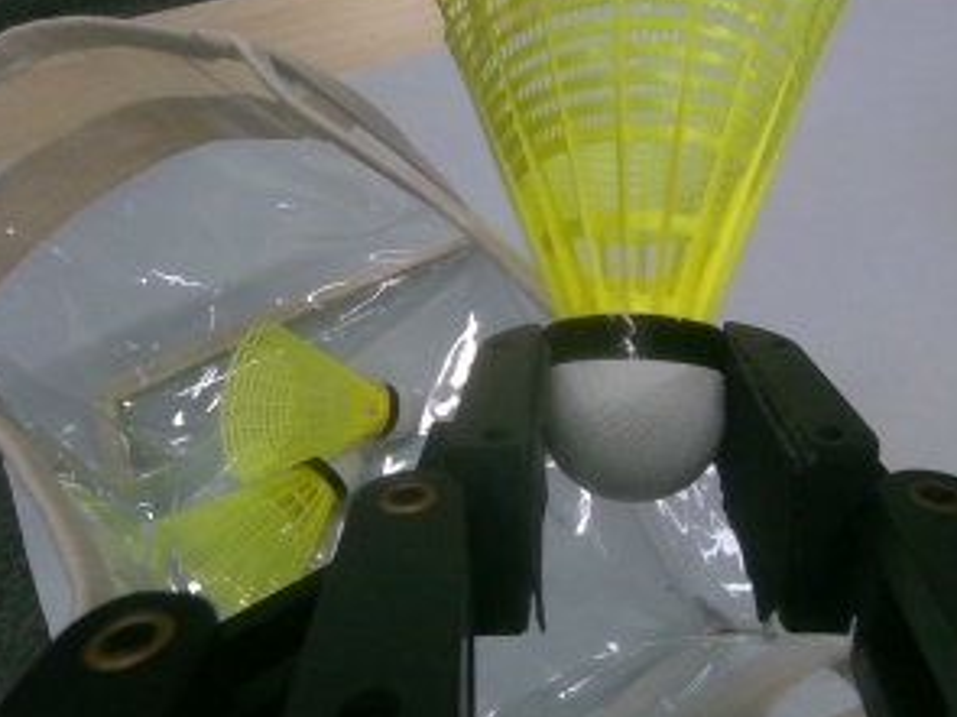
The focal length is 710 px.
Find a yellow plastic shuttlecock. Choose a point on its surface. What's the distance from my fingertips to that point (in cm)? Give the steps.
Where the fingertips would meet: pixel (625, 387), depth ≈ 11.4 cm
Yellow plastic shuttlecock: pixel (303, 407), depth ≈ 30.2 cm
Ahead = object depth - fingertip depth = 30.2 - 11.4 = 18.8 cm
Right of the fingertips ≈ -12.2 cm
Down from the fingertips ≈ 2.1 cm
Total distance = √(ahead² + right² + down²) = √(18.8² + (-12.2)² + 2.1²) = 22.5 cm
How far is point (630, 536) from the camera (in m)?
0.341
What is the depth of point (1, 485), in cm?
92.8
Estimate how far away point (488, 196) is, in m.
0.405
